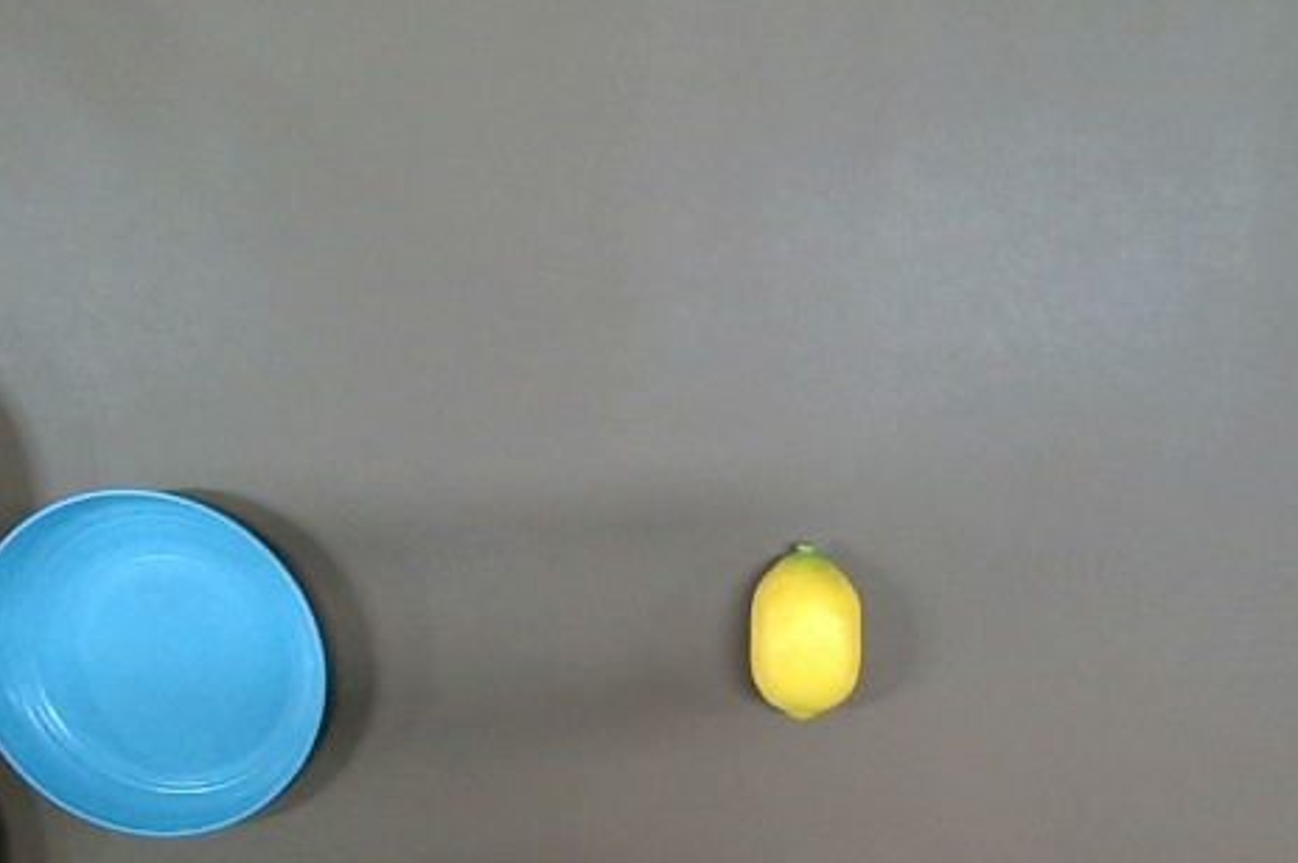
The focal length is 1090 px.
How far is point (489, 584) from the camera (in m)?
0.608
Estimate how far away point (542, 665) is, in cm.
61.7
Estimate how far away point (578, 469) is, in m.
0.597
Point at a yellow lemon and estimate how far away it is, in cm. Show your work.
Location: (803, 606)
Edge pixels: (805, 544), (805, 718)
Size in the image = 718 − 544 = 174 px
Actual size ≈ 9.2 cm
Depth = focal length × actual size / size in the image = 1090 × 9.2 / 174 = 57.6 cm
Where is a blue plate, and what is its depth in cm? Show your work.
Location: (144, 643)
Edge pixels: (147, 491), (147, 833)
Size in the image = 833 − 491 = 342 px
Actual size ≈ 19.4 cm
Depth = focal length × actual size / size in the image = 1090 × 19.4 / 342 = 61.8 cm
